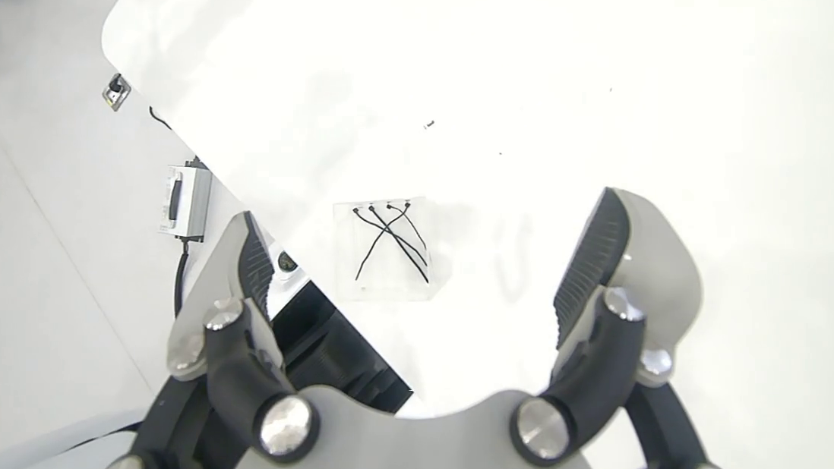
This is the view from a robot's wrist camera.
Length of the grey power box (longest side)? Tell me briefly. -> 10.9 inches end to end.
For the log: distance between the grey power box seen at [183, 199] and the white table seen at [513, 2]? Tell me briefly. -> Around 50.3 inches, point to point.
How far off is the grey power box from whoever took this picture? Tell me briefly. -> Estimated at 46.7 inches.
distance from camera to the white table? Tell me briefly. -> Close to 13.2 inches.
